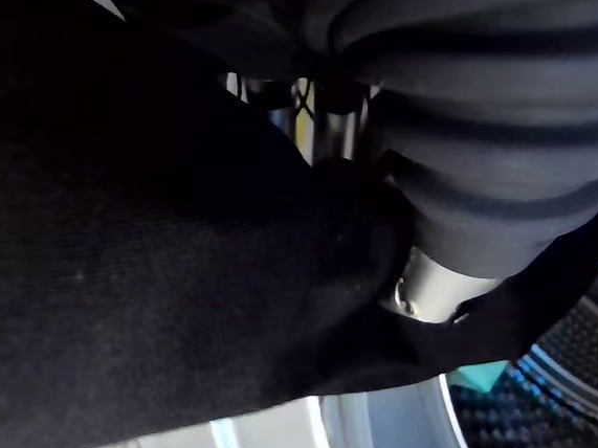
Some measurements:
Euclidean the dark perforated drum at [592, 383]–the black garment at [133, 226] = 65.4 cm
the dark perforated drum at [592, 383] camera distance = 44.5 cm
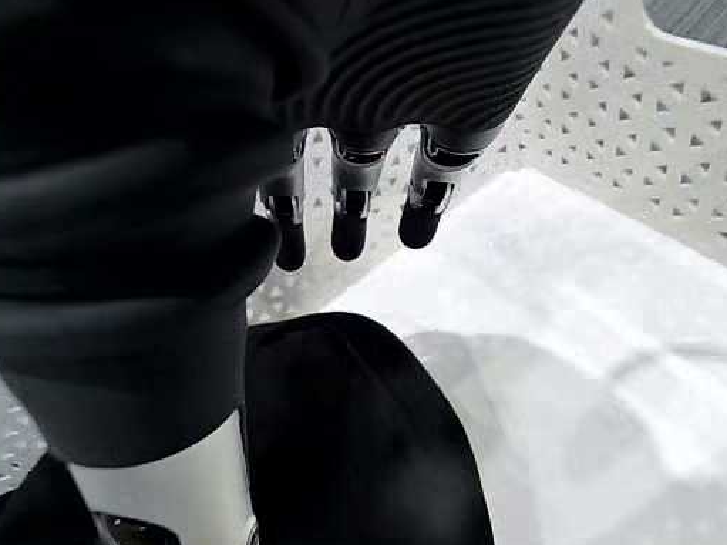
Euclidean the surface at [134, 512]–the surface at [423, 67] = 8.8 cm
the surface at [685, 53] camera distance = 21.2 cm
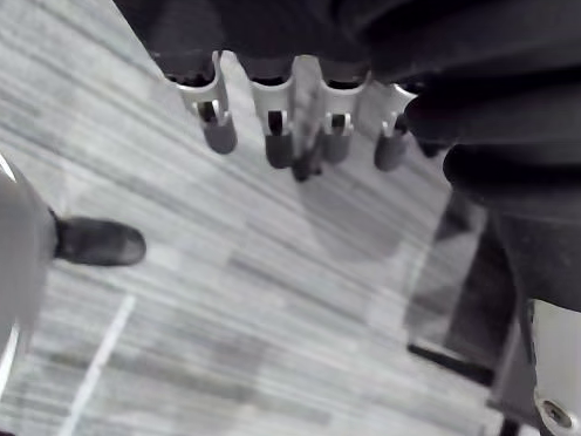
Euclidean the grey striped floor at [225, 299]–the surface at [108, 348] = 19.4 cm
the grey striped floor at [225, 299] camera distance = 63.3 cm
